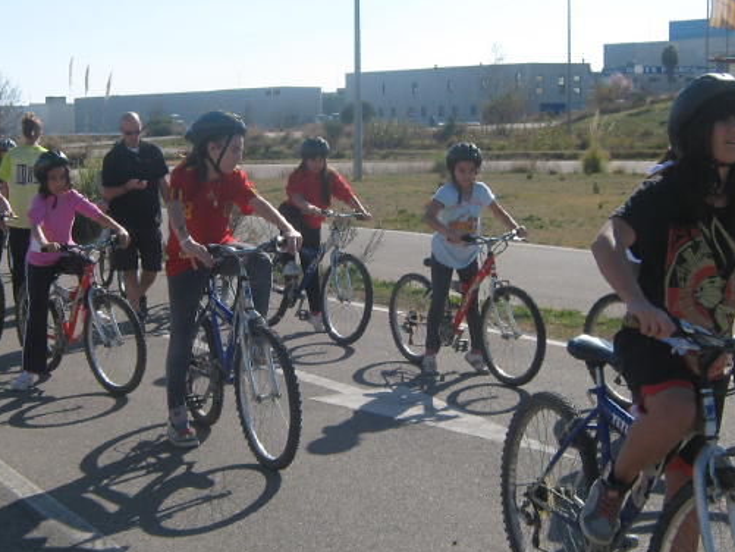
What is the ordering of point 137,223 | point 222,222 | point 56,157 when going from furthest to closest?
point 137,223, point 56,157, point 222,222

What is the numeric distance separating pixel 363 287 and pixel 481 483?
4179 mm

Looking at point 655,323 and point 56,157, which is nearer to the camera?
point 655,323

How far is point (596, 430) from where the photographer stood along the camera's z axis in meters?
3.85

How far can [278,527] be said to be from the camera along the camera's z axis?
489 cm

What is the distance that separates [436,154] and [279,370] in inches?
1601

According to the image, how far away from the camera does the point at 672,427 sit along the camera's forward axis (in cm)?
328

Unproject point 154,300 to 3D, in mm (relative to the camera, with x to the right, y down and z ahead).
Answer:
(-2556, 291, 11829)

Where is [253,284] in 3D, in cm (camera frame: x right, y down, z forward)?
(-71, 5, 616)

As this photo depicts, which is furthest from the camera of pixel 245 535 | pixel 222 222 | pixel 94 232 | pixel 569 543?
pixel 94 232

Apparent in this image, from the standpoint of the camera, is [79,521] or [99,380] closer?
[79,521]

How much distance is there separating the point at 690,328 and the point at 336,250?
6.81m

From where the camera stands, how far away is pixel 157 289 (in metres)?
12.5

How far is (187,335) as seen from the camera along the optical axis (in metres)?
6.07

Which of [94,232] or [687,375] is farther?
[94,232]

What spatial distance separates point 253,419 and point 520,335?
105 inches

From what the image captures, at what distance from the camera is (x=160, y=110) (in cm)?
7630

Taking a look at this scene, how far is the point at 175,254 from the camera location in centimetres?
602

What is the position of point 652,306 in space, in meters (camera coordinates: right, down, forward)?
(0.90, 0.10, 3.25)

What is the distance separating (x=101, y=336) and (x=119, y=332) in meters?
0.21

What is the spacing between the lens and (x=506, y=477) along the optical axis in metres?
4.26

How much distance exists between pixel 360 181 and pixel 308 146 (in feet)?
81.7

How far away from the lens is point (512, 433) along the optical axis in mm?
4229
